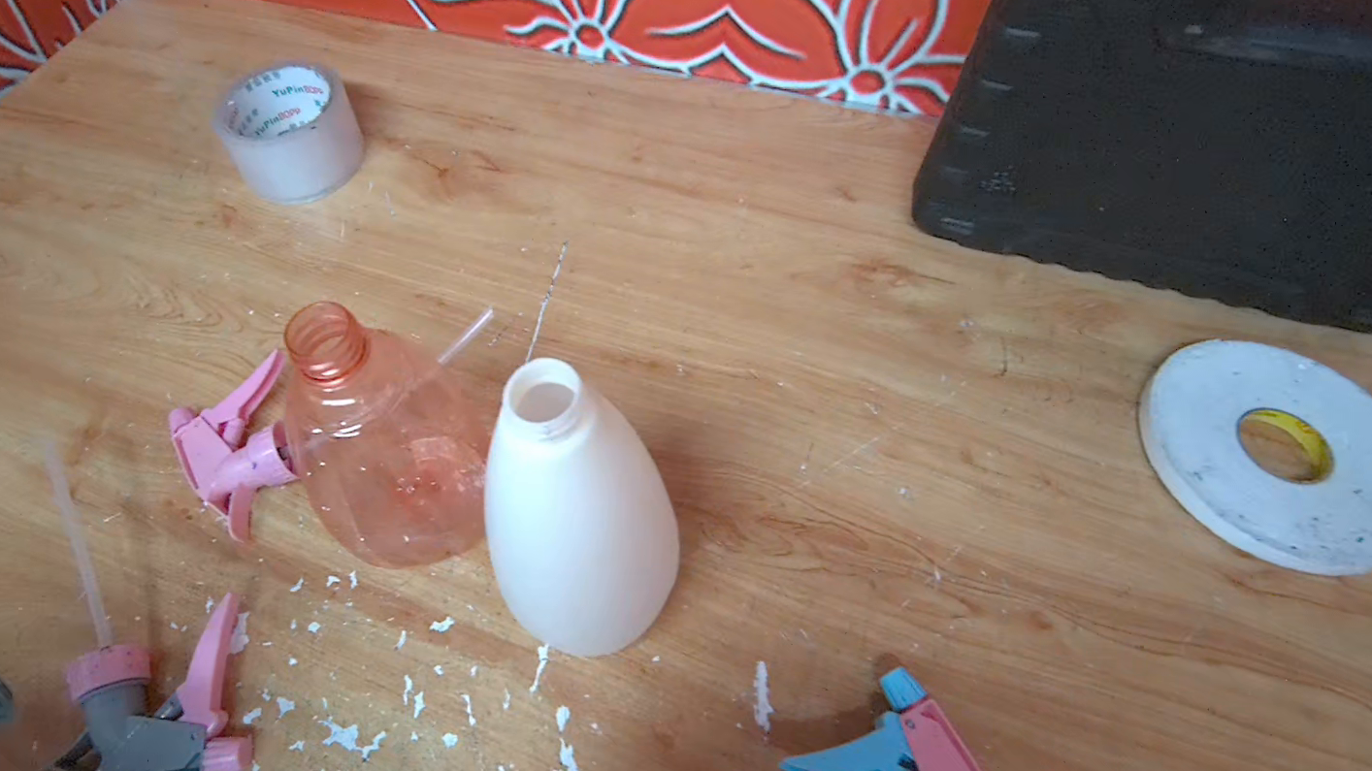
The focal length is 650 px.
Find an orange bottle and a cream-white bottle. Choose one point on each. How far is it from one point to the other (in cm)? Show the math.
Orange bottle: pixel (390, 439), depth ≈ 26.6 cm
Cream-white bottle: pixel (577, 508), depth ≈ 21.8 cm
Gap across the image ≈ 8.1 cm
Depth gap = 26.6 - 21.8 = 4.8 cm
Straight-line distance = √(gap across the image² + depth gap²) = √(8.1² + 4.8²) = 9.4 cm
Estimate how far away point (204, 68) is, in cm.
57.4
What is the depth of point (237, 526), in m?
0.344
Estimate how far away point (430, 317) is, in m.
0.419
